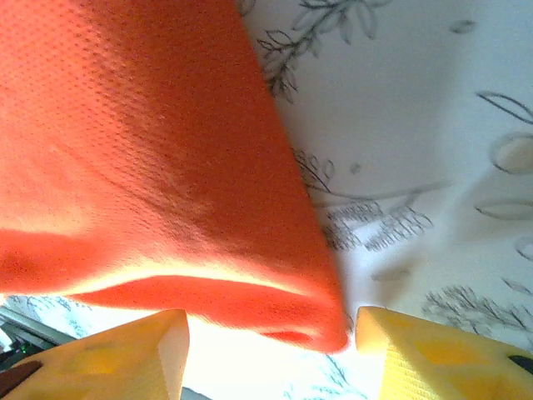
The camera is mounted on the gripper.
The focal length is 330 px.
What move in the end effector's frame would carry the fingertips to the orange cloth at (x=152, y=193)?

left 0.031 meters, up 0.038 meters, forward 0.007 meters

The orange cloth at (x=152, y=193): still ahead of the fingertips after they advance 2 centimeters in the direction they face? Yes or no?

no

